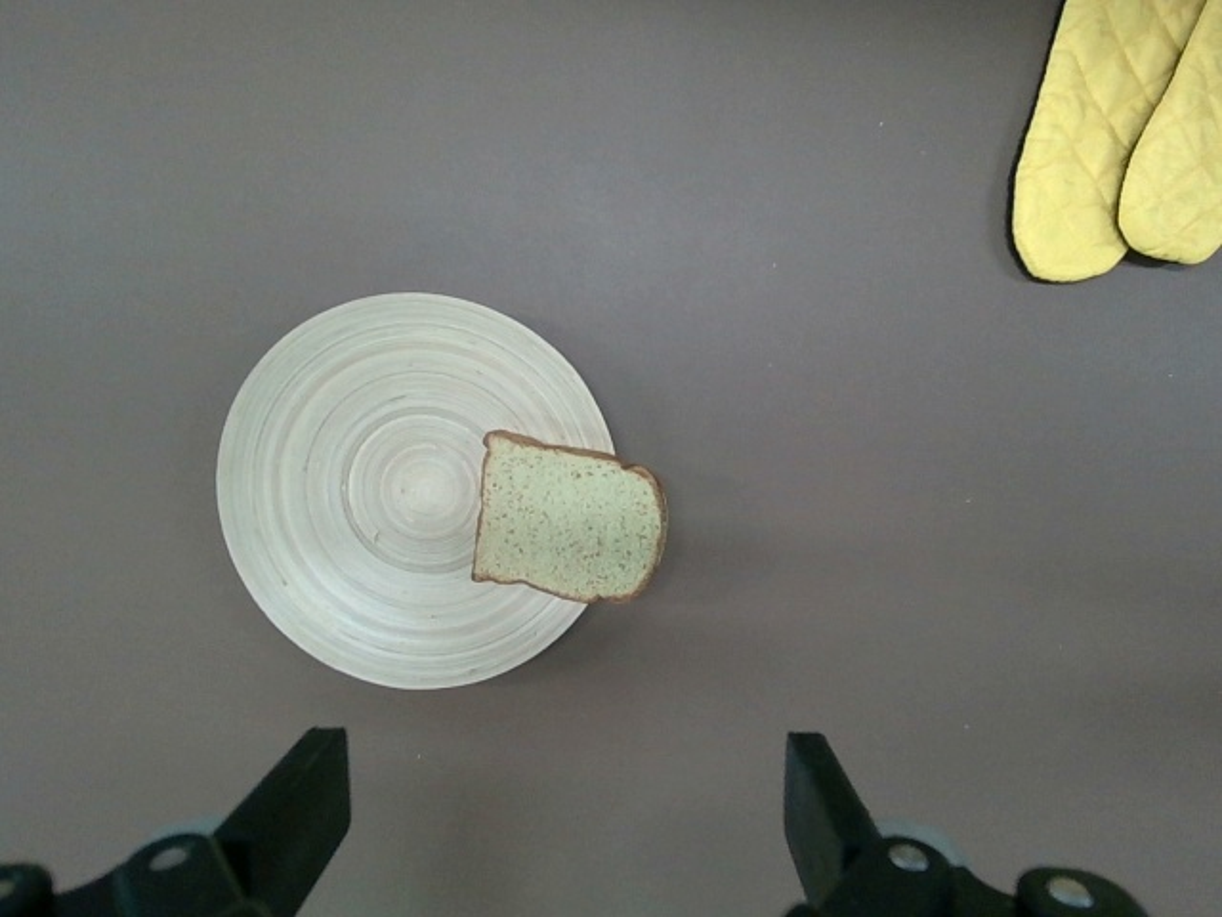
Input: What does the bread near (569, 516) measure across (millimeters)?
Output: 141 mm
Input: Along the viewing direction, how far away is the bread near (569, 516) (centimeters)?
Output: 54 cm
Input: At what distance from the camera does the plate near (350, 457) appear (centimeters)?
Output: 57 cm
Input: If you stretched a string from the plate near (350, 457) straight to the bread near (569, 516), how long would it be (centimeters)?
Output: 18 cm
